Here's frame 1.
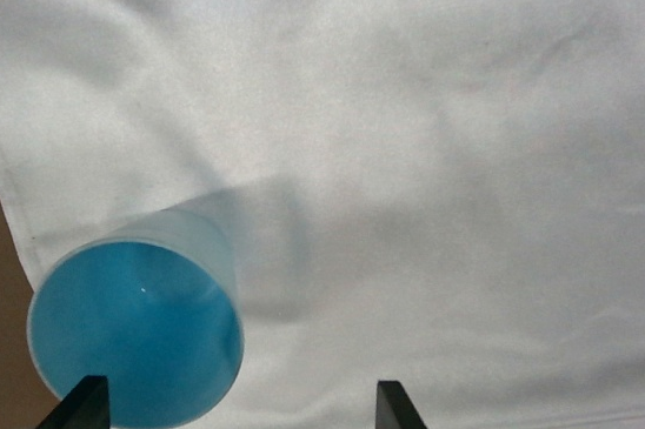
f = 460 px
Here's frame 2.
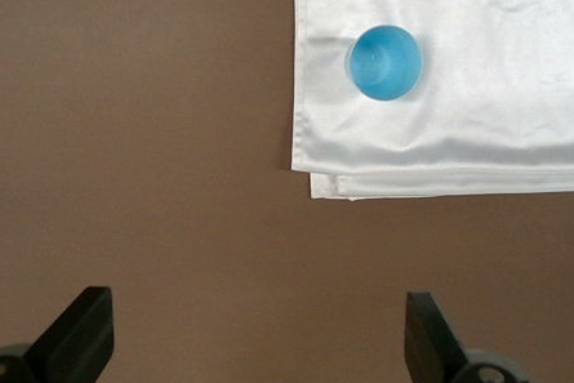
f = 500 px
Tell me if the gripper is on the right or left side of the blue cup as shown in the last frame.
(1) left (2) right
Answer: 1
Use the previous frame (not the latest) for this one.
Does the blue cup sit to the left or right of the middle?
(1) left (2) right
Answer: 1
